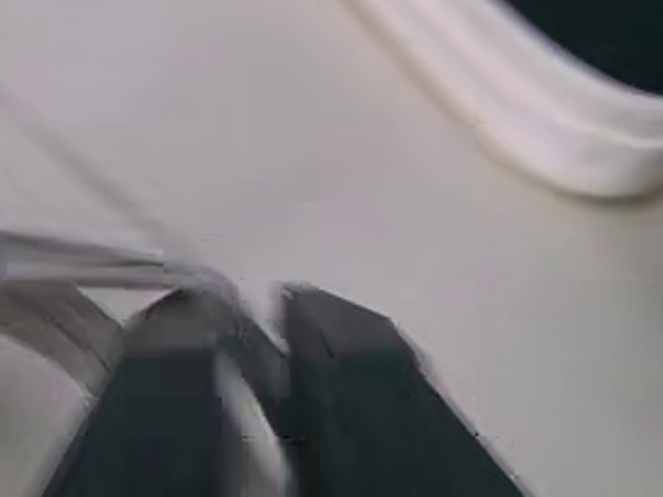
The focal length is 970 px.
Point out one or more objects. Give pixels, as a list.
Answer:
- zip pull cord (23, 261)

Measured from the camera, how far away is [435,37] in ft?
1.063

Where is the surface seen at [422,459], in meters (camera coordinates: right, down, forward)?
(0.006, 0.015, 0.070)

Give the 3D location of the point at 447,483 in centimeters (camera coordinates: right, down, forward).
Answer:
(0.8, 1.6, 6.9)

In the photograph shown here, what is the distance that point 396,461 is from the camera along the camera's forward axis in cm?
7.0

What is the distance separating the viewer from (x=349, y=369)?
78 mm

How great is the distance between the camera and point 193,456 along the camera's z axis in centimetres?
6.6

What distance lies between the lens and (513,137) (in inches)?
12.61

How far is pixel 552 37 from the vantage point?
0.977 feet

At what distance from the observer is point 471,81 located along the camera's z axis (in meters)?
0.320

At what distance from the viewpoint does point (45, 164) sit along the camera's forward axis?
253mm
